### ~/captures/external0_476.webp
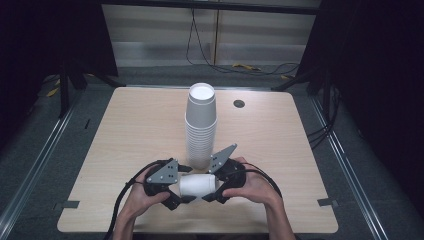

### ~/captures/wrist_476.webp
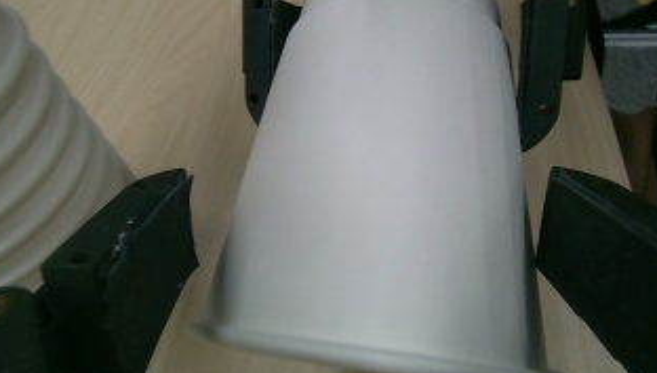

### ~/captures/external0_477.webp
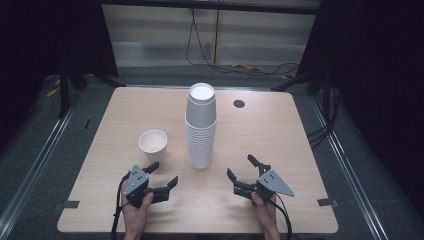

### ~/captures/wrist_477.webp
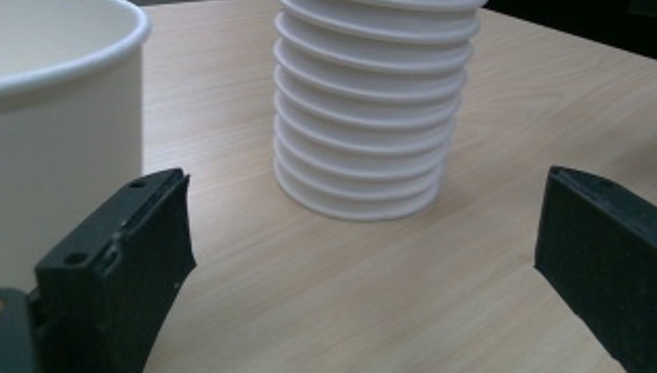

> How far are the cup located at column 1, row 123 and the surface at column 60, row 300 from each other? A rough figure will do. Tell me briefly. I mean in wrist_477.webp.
I get 56 mm.
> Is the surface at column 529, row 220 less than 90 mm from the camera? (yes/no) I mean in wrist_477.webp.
no
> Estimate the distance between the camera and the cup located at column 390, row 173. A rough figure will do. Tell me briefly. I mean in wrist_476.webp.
Its depth is about 74 mm.
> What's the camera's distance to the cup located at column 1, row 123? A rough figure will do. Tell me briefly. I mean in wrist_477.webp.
Around 96 mm.
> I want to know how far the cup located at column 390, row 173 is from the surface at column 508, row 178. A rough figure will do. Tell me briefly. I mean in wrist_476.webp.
Just about 24 mm.
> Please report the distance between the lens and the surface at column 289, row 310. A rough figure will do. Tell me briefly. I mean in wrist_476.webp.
66 mm from the camera.
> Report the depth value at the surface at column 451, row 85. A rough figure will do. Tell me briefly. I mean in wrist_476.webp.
The depth is 95 mm.
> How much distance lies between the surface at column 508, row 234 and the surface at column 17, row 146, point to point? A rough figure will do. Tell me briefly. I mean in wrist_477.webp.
approx 193 mm
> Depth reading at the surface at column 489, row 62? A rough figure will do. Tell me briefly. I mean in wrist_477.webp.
Around 419 mm.
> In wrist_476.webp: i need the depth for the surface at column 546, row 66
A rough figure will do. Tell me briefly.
Its depth is about 108 mm.
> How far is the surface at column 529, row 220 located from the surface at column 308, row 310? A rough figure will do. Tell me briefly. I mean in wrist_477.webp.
roughly 123 mm
